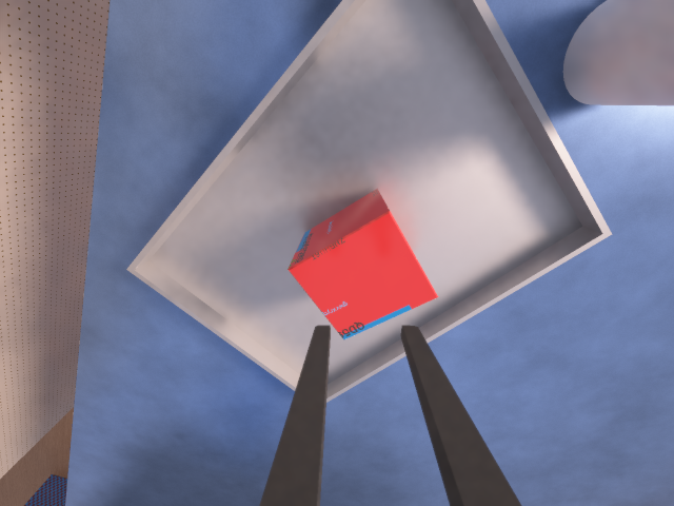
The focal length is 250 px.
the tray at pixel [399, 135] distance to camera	170 millimeters
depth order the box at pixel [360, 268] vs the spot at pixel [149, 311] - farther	The spot at pixel [149, 311]
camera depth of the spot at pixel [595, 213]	169 millimeters
